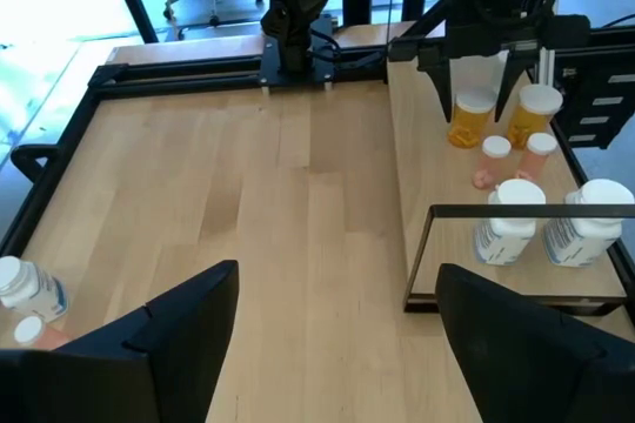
The side of the image the white cap located at 540,95 must move toward to reach the white-capped bottle located at 27,289 is the left.
The pink bottle located at 495,146 is placed, relative to the white-capped bottle located at 27,289, to the right in this shot.
In the image, the sideways direction toward the white bottle located at 503,235 for the gripper is right.
The answer for where the white bottle located at 503,235 is vertically in the image relative to the white cap located at 540,95 is down.
Gripper direction (vertical, image) to get closer to the white-capped bottle located at 27,289: down.
